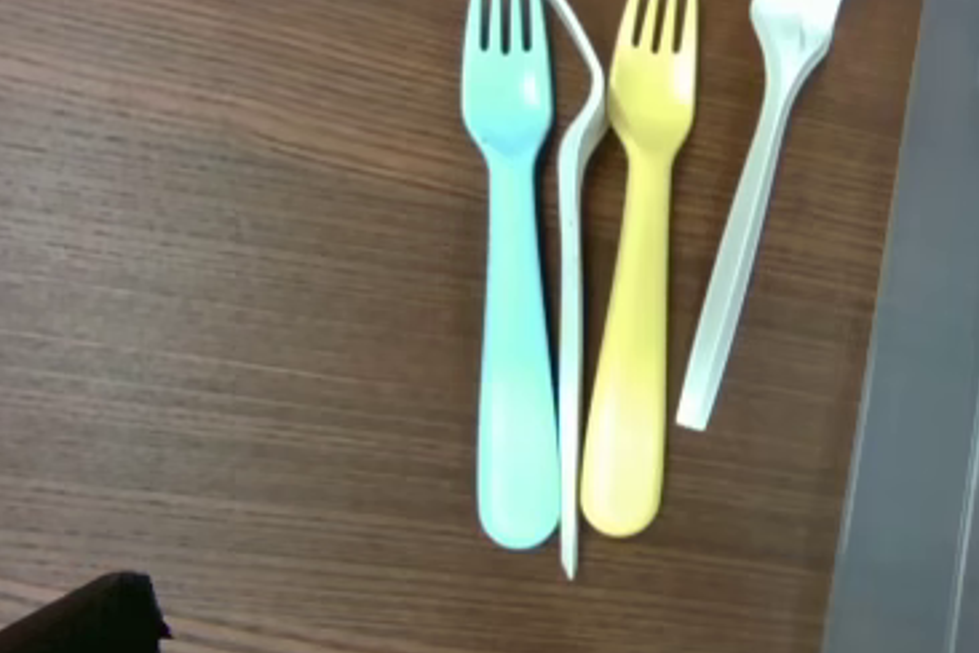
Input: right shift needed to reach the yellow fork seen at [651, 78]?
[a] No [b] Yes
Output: [b] Yes
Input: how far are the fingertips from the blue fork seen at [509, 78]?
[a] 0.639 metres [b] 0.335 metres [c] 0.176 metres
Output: [c] 0.176 metres
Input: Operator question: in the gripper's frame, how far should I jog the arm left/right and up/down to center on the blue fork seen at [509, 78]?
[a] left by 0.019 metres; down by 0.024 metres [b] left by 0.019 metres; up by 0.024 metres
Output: [b] left by 0.019 metres; up by 0.024 metres
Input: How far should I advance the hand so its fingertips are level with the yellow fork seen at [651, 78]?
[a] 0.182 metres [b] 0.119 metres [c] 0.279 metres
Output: [a] 0.182 metres
